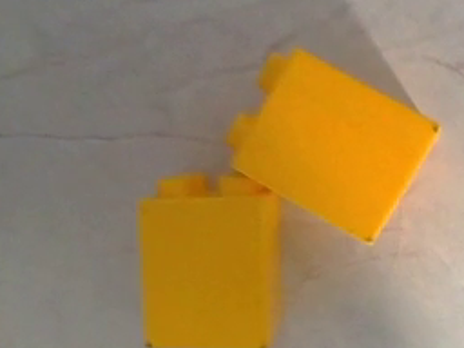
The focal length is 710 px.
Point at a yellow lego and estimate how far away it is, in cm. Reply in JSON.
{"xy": [328, 144], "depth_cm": 16.3}
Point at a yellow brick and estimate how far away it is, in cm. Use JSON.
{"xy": [209, 245], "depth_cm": 17.3}
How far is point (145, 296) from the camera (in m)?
0.178
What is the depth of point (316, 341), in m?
0.204
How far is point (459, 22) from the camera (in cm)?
18.5
